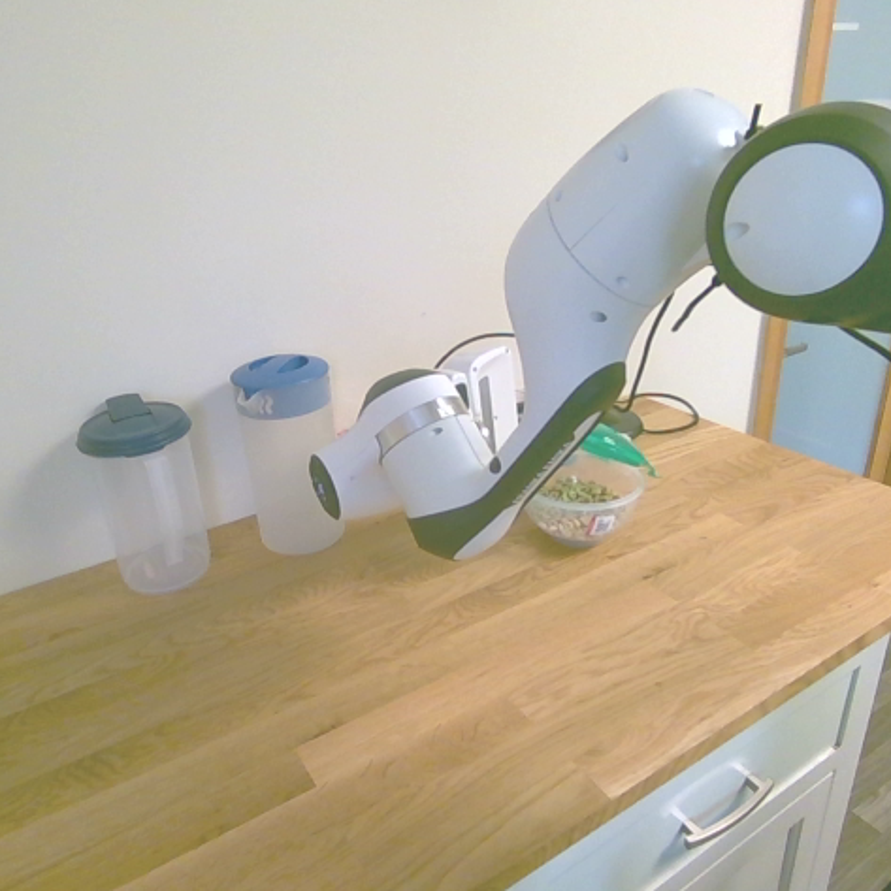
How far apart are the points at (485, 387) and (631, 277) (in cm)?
36.3
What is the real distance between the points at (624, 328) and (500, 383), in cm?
32.4
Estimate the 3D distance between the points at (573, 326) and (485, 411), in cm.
32.8
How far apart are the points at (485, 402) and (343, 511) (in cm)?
21.5
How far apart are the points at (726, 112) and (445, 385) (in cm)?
32.4
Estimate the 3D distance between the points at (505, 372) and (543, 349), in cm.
31.1
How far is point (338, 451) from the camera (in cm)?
70.8
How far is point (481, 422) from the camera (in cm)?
82.7
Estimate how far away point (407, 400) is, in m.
0.665
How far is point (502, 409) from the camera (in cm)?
83.9
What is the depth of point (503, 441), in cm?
84.8
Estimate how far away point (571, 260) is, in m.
0.474
